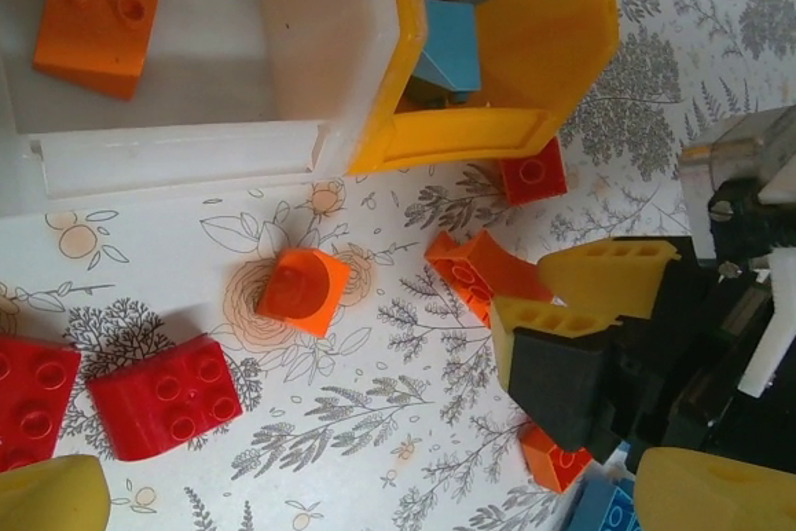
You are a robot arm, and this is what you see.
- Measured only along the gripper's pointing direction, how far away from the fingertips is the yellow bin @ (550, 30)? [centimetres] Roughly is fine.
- Along the tool axis, the yellow bin @ (550, 30) sits beyond the tool tip by 20 centimetres.
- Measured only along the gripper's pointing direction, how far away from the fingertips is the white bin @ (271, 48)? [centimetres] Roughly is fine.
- Along the tool axis, the white bin @ (271, 48) sits beyond the tool tip by 17 centimetres.
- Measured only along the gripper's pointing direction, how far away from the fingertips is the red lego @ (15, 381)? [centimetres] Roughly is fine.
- Along the tool axis, the red lego @ (15, 381) sits beyond the tool tip by 7 centimetres.
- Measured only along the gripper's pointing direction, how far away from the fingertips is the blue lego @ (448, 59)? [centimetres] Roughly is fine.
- Along the tool axis, the blue lego @ (448, 59) sits beyond the tool tip by 19 centimetres.
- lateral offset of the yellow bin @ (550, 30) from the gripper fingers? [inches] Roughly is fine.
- In the left-right direction, the yellow bin @ (550, 30) is displaced from the claw by 3 inches to the right.
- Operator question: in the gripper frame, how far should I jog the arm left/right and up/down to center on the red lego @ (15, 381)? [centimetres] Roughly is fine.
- To line the gripper up with the red lego @ (15, 381) in its own frame, it should move 11 centimetres to the left and 3 centimetres down.
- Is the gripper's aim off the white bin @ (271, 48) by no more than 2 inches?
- no
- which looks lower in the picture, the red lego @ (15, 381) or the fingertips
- The fingertips are lower in the picture.
